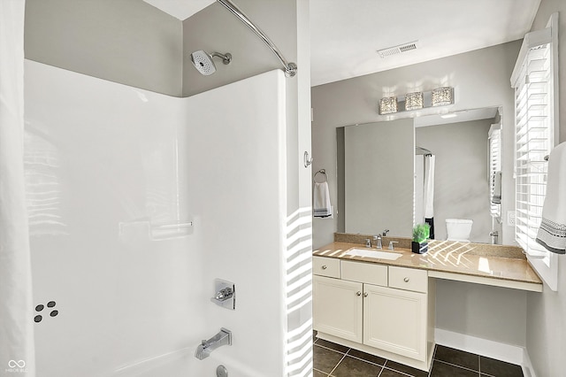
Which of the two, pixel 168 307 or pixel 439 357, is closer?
pixel 168 307

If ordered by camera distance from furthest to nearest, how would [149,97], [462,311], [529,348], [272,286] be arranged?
[462,311] → [529,348] → [149,97] → [272,286]

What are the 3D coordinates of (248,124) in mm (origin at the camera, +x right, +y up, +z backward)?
(-184, 337, -1573)

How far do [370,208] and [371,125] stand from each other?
2.85 feet

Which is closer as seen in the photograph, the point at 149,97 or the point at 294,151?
the point at 294,151

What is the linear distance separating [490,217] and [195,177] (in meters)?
2.50

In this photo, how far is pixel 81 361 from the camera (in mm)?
1475

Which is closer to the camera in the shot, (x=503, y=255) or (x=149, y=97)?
(x=149, y=97)

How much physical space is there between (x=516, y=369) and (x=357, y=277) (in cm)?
142

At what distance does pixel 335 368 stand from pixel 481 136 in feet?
7.77

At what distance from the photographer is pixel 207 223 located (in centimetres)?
181

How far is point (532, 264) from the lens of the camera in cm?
207

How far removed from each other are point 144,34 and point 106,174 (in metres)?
0.91

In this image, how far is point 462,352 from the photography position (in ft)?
8.75

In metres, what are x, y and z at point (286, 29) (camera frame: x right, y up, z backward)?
(0.02, 0.81, -1.53)

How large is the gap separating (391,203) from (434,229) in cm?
46

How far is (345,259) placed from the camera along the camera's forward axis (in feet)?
8.77

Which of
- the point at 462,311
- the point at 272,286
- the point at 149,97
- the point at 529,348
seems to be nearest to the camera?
the point at 272,286

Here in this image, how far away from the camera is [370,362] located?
2.53m

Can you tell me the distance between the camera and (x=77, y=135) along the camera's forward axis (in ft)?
4.87

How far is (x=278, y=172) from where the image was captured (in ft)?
4.82

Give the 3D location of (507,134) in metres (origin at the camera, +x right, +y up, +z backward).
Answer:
(1.87, 0.45, -2.49)

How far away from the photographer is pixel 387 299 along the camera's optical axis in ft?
8.11
